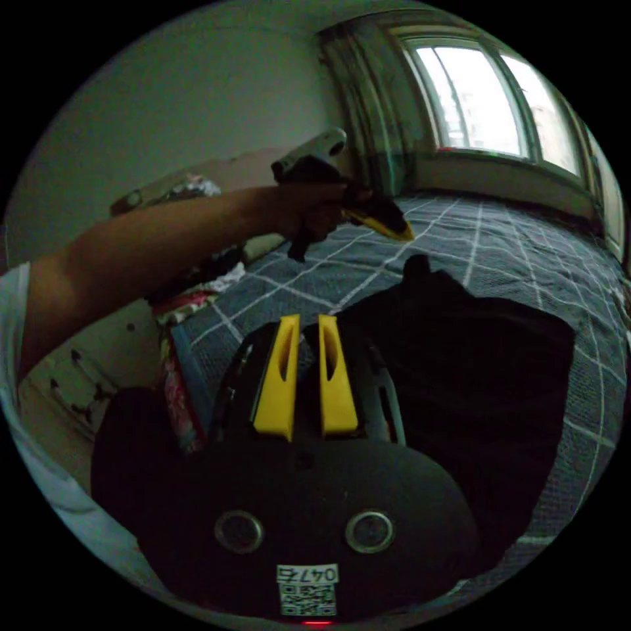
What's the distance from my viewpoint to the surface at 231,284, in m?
Roughly 0.645 metres.
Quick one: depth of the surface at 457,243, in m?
The depth is 0.499 metres.
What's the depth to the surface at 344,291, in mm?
Its depth is about 424 millimetres.
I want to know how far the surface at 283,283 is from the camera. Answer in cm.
Around 54.1 centimetres.
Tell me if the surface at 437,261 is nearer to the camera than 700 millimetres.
Yes.
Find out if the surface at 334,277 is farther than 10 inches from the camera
Yes.
